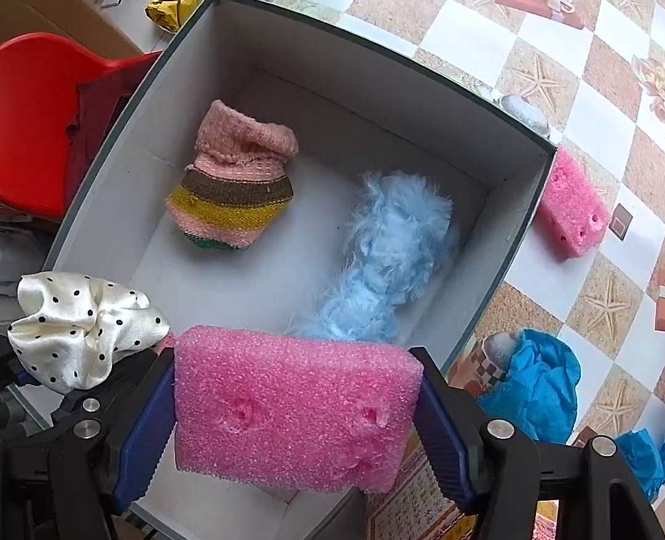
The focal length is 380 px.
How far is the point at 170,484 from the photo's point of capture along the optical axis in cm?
20.5

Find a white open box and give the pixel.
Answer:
(505, 203)

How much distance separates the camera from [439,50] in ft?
0.823

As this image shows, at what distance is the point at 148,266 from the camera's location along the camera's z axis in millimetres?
264

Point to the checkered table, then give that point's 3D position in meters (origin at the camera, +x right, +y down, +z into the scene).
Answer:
[566, 19], at (0.222, -0.221, 0.239)

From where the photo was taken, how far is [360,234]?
0.706ft

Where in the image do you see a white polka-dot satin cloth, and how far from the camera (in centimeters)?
[82,325], 12.1 centimeters

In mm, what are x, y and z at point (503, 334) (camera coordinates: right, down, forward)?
(122, 46, 247)

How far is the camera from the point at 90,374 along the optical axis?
0.122m

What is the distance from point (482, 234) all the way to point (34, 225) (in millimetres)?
949

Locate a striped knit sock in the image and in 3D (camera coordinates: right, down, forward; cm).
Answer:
(235,196), at (-5.8, -4.4, 21.8)

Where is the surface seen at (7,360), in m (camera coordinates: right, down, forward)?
(-0.140, 0.042, 0.117)

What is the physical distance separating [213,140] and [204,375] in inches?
6.36

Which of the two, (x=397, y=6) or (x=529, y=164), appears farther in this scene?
(x=397, y=6)

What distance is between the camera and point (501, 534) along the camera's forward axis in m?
0.050

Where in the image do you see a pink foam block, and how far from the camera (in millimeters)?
(291, 405), 99 millimeters

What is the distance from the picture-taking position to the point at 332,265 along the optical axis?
0.834 ft

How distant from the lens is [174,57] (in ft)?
0.569

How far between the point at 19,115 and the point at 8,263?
1.796 ft

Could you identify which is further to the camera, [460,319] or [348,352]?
[460,319]

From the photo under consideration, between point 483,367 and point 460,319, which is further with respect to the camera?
point 483,367

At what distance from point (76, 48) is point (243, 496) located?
706 millimetres
